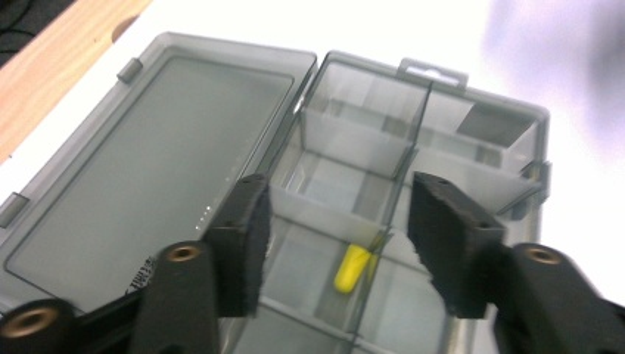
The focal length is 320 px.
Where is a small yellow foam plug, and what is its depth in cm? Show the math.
Location: (357, 257)
Opposite edges: (339, 291), (362, 246)
Apparent size = √((362 - 339)² + (291 - 246)²) = 51 px
Physical size ≈ 2.6 cm
Depth = focal length × physical size / apparent size = 320 × 2.6 / 51 = 16.3 cm
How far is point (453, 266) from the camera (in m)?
0.077
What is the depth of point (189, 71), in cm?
24.2
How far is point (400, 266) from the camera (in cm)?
17.8
